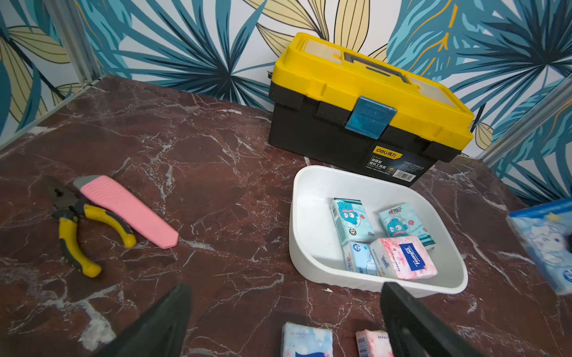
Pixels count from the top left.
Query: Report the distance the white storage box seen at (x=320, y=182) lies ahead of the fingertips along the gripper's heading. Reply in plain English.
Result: 9.5 inches or so.
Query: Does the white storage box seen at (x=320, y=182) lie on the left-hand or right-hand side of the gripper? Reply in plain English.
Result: Looks like right.
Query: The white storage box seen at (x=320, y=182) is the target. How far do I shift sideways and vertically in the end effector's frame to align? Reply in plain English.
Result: Move the gripper 2.4 inches right and 3.0 inches down.
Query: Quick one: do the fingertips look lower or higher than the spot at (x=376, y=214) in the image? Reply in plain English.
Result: In the image, the fingertips appear lower than the spot at (x=376, y=214).
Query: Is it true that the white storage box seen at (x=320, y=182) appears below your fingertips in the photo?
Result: No.
